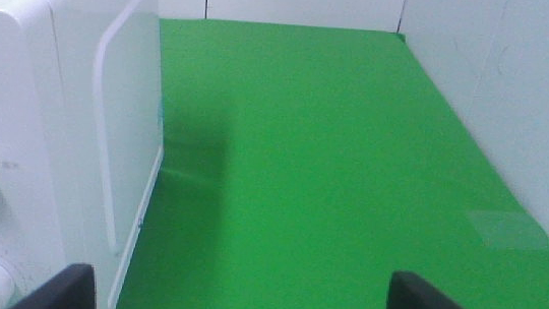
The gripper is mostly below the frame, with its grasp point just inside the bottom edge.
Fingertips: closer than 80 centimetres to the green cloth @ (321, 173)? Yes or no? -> Yes.
